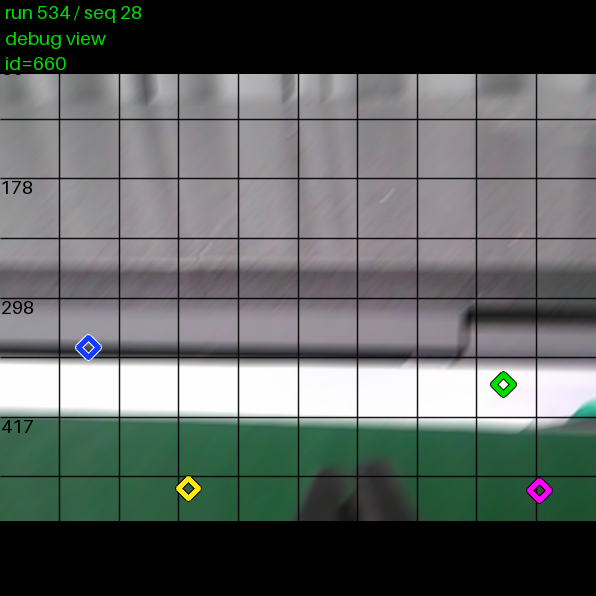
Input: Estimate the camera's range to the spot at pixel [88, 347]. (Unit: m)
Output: 0.671 m or so.
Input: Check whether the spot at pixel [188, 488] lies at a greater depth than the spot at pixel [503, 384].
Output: no
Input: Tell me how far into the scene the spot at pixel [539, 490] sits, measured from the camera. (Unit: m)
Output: Roughly 0.376 m from the viewpoint.
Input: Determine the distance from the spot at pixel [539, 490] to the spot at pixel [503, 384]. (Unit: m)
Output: I'd say 0.213 m.
